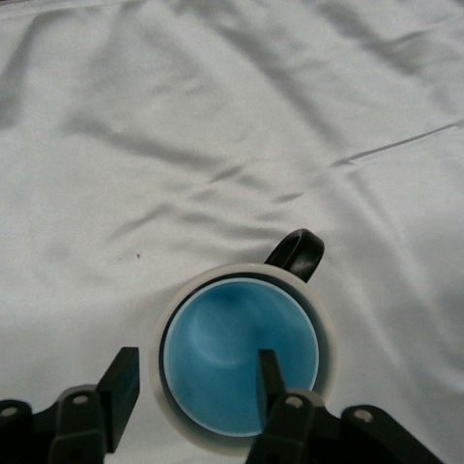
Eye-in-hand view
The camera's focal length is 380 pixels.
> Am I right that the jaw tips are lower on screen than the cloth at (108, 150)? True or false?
True.
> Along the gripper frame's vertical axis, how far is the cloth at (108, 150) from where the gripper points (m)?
0.114 m up.
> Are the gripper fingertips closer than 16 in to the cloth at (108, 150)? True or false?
True.
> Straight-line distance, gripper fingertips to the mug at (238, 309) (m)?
0.083 m.
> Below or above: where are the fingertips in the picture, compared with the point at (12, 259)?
Below.
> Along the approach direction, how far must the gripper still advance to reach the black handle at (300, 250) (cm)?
5.7 cm.
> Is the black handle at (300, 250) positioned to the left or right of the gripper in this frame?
Right.
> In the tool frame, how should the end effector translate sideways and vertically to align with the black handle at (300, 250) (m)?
0.056 m to the right, 0.049 m up.
